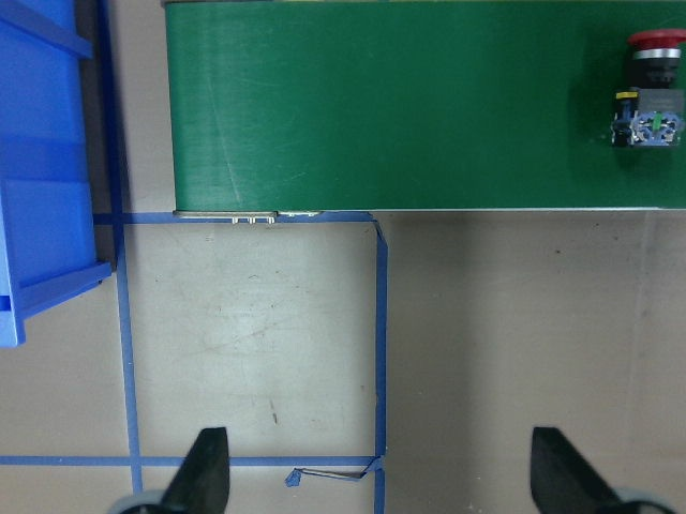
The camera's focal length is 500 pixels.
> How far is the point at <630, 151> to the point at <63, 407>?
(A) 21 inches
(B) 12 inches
A
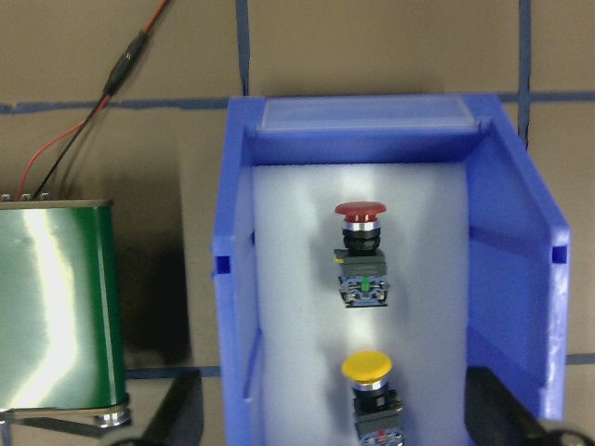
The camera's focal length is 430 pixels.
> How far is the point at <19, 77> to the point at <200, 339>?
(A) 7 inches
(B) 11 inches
B
